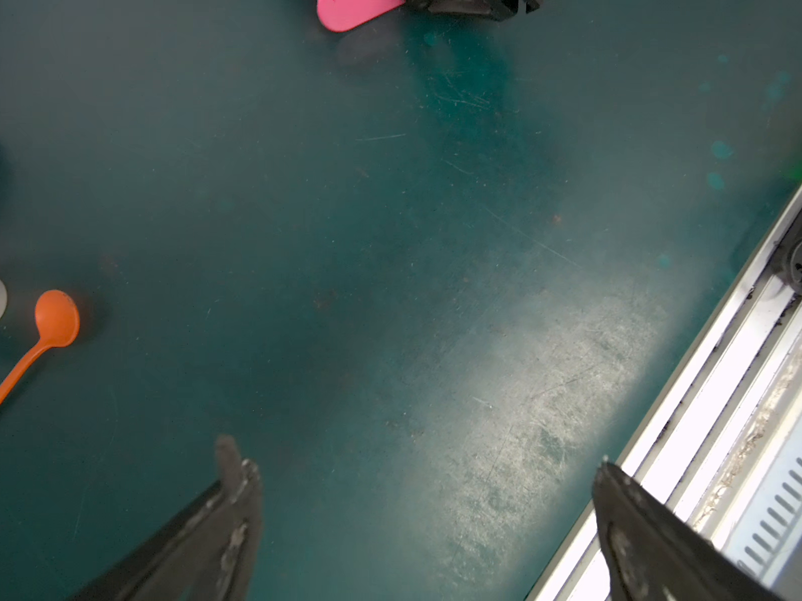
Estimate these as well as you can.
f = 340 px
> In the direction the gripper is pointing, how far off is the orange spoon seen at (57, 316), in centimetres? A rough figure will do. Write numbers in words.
seventeen centimetres
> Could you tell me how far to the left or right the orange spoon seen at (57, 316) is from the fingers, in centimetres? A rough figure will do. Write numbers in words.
left by twenty-nine centimetres
